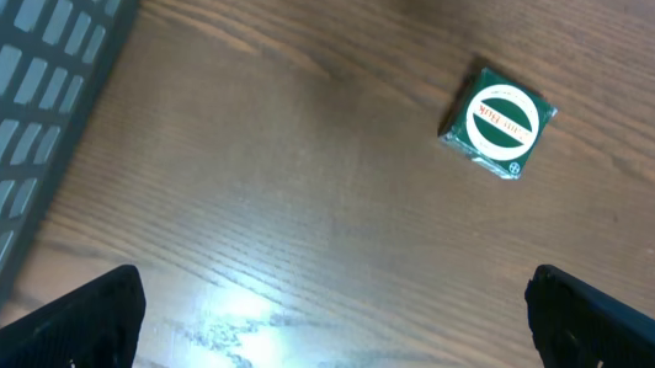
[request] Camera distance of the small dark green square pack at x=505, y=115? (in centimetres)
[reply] around 29.9 centimetres
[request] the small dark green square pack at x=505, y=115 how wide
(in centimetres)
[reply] around 6.4 centimetres
